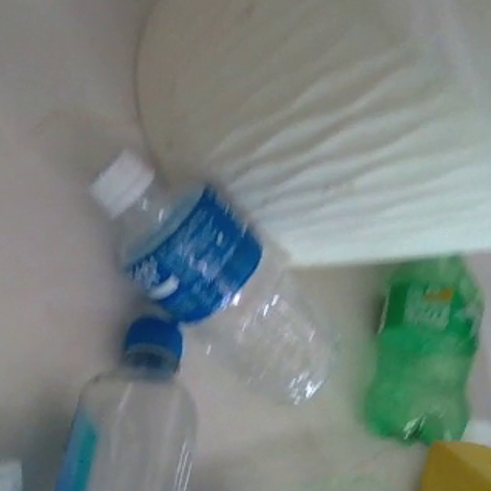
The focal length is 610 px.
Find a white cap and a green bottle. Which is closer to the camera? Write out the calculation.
White cap: at (121, 184), depth ~ 30.2 cm
Green bottle: at (433, 311), depth ~ 38.0 cm
Comparison: 30.2 < 38.0
Answer: white cap
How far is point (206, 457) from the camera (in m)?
0.346
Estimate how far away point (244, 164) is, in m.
0.297
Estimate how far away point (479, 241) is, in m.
0.260
